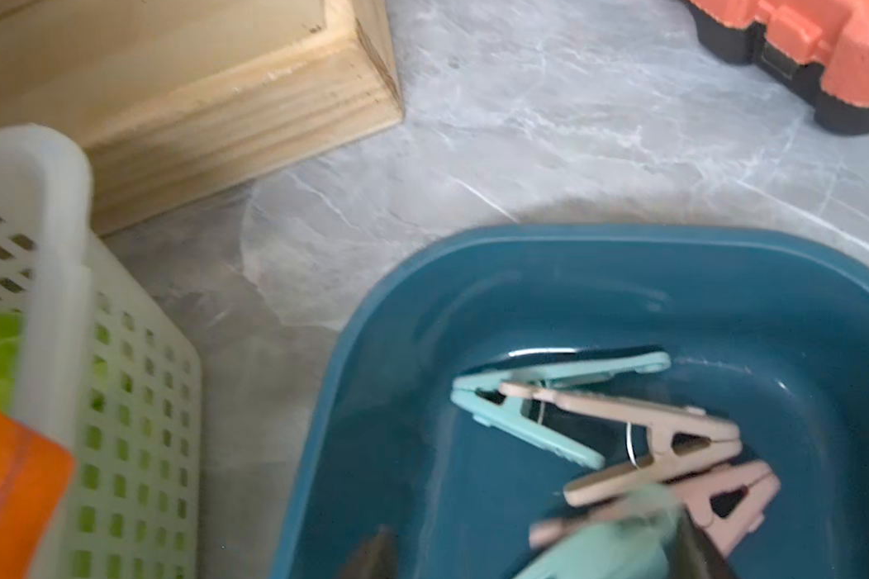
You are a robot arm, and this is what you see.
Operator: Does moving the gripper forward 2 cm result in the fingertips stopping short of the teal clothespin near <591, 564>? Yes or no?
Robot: Yes
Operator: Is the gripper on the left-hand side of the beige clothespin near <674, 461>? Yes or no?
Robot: Yes
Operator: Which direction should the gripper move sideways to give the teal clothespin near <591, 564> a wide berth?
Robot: Left
